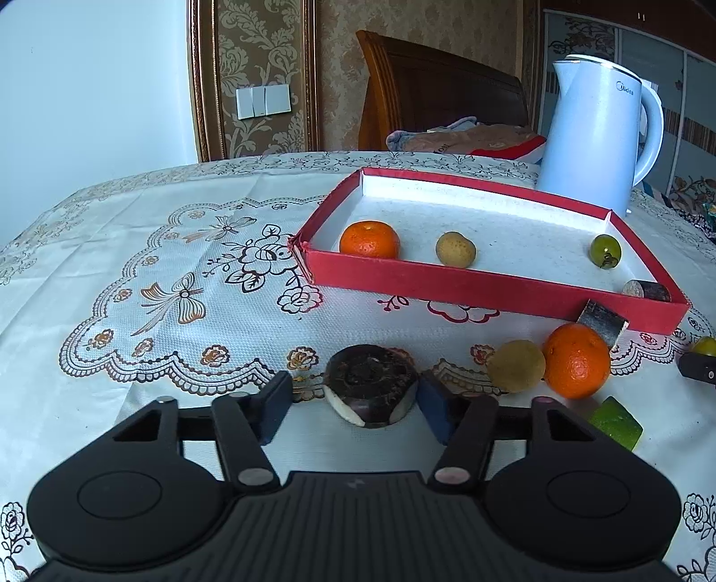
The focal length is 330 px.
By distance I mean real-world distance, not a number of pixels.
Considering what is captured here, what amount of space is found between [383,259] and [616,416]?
0.161 m

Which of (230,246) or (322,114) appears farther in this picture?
(322,114)

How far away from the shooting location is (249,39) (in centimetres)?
67.8

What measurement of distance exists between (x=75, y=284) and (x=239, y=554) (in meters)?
0.329

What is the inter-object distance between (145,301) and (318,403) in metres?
0.165

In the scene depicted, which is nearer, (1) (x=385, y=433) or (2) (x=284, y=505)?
(2) (x=284, y=505)

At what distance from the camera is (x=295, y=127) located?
934mm

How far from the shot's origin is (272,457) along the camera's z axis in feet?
0.442

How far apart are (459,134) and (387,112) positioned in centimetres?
32.6

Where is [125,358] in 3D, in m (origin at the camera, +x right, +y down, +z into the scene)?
(-0.147, 0.039, 0.176)

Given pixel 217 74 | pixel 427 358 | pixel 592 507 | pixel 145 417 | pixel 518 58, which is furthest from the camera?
pixel 518 58

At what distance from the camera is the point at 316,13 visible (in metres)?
0.773

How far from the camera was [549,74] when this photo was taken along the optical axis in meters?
2.489

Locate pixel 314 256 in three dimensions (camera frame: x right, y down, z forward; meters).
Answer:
(-0.026, -0.027, 0.215)

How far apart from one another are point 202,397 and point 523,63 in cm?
304.3

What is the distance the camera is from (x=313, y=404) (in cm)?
15.9

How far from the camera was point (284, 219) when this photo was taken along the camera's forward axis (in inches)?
13.10

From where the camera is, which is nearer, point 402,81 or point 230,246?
point 230,246

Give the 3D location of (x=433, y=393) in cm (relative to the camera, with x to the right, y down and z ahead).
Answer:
(2.9, 3.5, 11.9)

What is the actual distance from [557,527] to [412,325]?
0.557 feet

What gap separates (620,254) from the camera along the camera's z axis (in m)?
0.244

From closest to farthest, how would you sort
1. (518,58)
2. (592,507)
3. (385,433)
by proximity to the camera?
(592,507), (385,433), (518,58)

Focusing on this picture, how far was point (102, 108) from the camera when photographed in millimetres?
558
